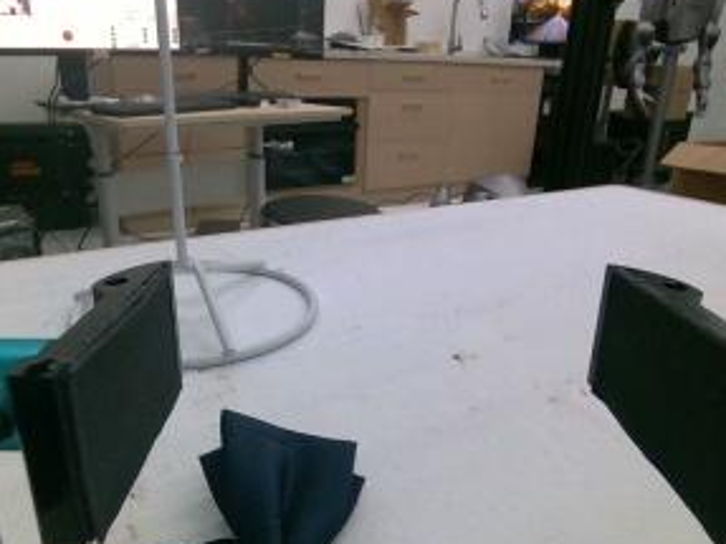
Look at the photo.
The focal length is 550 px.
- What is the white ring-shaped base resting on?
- The white tabletop
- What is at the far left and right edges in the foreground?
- They are the two black jaws of the gripper.
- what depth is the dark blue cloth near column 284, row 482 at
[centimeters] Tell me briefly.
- Roughly 16.5 centimetres from the viewpoint.
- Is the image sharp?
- No, the image is somewhat soft and low in resolution.
